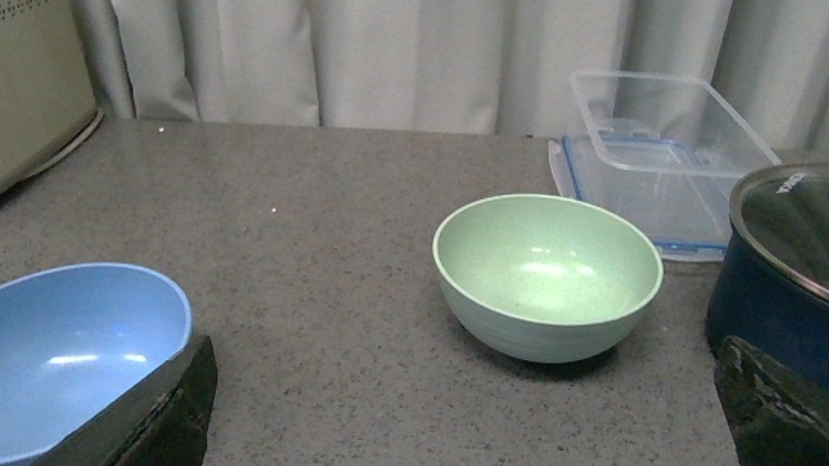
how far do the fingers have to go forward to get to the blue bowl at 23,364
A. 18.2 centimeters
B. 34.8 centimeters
A. 18.2 centimeters
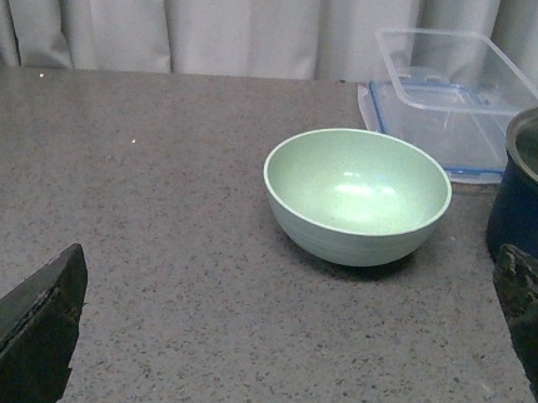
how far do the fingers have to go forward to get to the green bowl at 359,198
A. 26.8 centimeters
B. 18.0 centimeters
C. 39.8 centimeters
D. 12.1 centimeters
A. 26.8 centimeters
